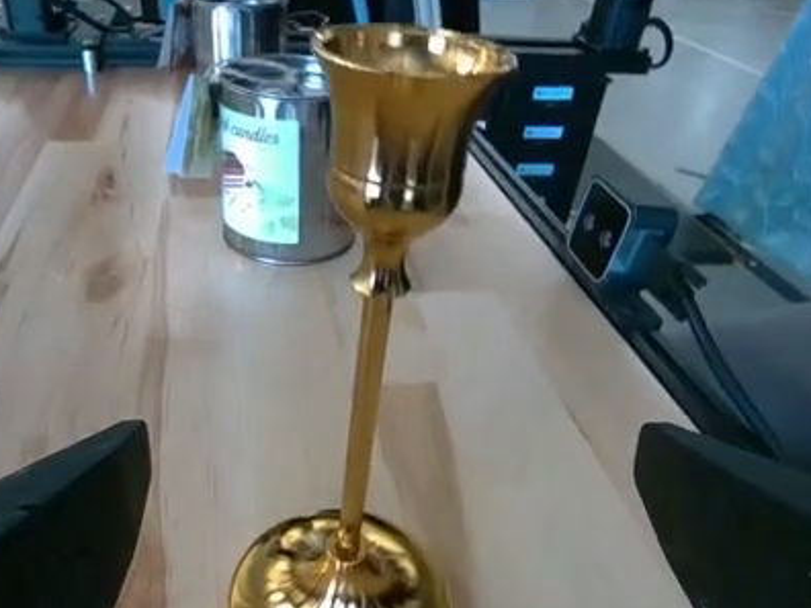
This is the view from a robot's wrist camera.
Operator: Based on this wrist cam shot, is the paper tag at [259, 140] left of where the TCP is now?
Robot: Yep
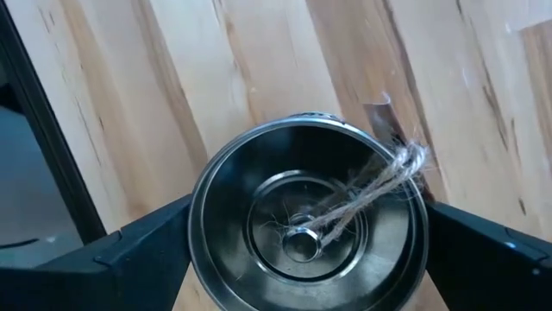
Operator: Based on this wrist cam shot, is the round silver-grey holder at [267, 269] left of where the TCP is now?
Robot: Yep
